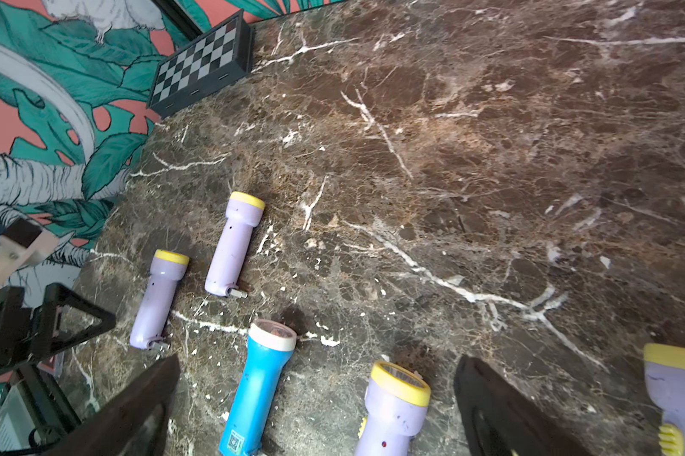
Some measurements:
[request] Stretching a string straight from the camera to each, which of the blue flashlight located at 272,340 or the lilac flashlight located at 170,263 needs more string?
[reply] The lilac flashlight
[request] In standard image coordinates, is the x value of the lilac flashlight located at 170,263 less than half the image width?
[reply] Yes
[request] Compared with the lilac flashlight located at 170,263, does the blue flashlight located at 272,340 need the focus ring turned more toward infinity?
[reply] No
